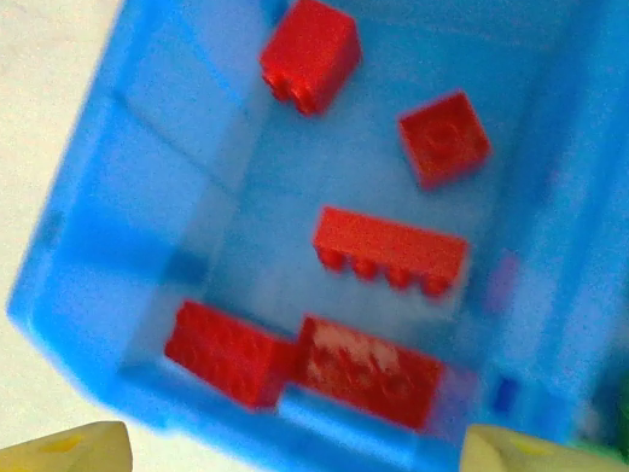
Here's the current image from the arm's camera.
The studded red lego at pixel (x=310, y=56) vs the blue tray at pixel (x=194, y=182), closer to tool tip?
the blue tray
